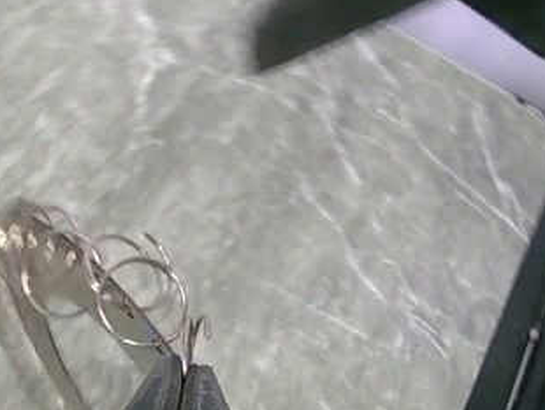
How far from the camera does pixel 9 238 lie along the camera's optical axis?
42.7 cm

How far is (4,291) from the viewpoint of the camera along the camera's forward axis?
1.343 feet

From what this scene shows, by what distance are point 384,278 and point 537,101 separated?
12.28 inches

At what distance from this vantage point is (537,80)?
696 millimetres

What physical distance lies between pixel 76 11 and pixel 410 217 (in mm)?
313

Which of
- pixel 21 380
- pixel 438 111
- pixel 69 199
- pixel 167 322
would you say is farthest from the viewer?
pixel 438 111

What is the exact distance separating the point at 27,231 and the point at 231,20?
0.915ft

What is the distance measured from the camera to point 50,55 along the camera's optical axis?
53.3cm

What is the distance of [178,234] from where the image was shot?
0.470 meters

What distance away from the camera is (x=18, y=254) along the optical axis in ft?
1.387

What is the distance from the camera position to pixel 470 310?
1.657 ft

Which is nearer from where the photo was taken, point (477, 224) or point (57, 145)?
point (57, 145)

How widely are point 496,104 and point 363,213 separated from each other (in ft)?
0.668

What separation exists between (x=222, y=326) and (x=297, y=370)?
0.184 feet

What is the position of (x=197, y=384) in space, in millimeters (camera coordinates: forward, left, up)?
(123, 14, -33)

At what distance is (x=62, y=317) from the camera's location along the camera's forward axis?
408mm

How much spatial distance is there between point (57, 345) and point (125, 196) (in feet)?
0.400

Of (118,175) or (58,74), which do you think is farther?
(58,74)

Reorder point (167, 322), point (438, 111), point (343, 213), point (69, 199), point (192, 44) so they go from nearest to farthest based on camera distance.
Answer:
1. point (167, 322)
2. point (69, 199)
3. point (343, 213)
4. point (192, 44)
5. point (438, 111)

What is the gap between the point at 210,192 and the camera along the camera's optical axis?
49.9 centimetres

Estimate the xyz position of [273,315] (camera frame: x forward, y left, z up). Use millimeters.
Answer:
(454, 0, -74)

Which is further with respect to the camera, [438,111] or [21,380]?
[438,111]

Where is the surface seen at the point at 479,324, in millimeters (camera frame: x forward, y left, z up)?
(500, -148, -86)
